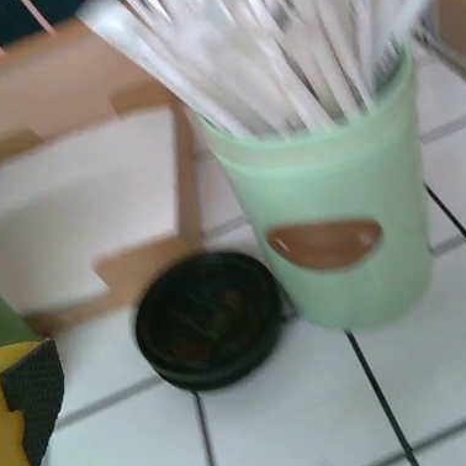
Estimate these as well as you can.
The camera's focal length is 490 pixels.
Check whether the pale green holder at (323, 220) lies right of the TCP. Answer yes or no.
Yes.

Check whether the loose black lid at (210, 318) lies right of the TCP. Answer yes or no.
No.

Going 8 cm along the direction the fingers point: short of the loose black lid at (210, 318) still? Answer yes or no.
Yes.

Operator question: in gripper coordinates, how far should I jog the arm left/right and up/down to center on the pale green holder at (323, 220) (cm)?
Right 1.6 cm, then down 4.2 cm.

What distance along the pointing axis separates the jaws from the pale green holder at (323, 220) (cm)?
Around 12.8 cm.

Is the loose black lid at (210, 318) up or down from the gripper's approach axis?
Down.

